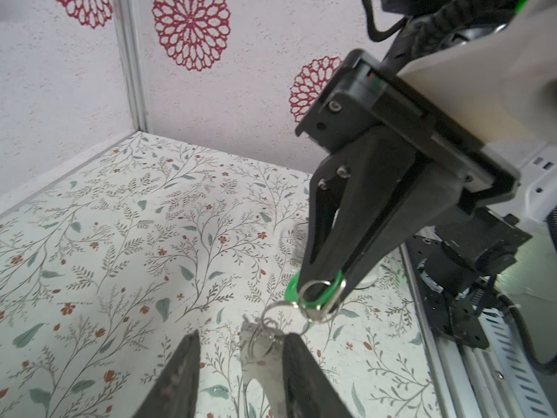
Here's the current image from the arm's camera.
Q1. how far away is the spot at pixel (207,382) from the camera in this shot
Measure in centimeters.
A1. 27.6 cm.

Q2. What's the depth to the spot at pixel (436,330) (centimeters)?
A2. 39.1 cm.

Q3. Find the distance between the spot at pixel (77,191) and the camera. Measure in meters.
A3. 0.454 m.

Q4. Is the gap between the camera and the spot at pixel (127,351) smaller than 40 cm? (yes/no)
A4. Yes.

